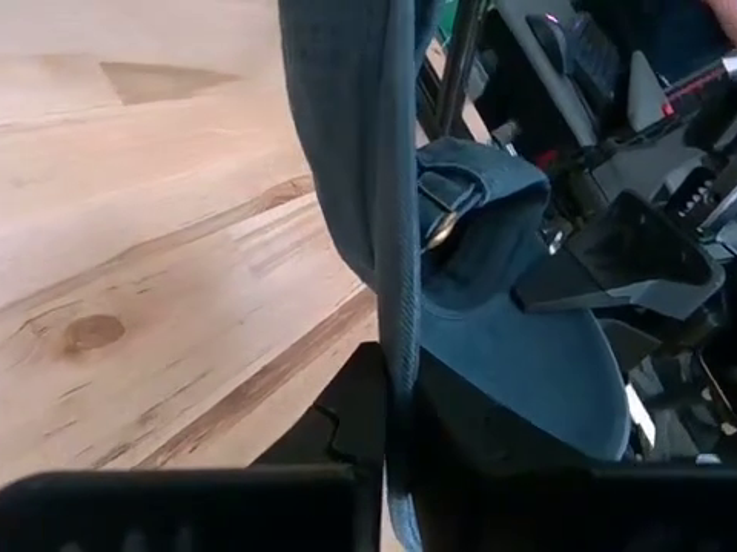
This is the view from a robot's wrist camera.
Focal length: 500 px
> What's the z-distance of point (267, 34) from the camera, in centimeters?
Close to 45.4 cm.
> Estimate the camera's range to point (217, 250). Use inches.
Point (217, 250) sits about 12.6 in away.
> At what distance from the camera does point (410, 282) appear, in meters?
It's 0.091 m away.
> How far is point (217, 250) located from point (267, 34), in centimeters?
Just about 24.7 cm.
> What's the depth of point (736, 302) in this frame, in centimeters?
It's 22.4 cm away.
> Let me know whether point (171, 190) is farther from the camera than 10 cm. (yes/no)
Yes.
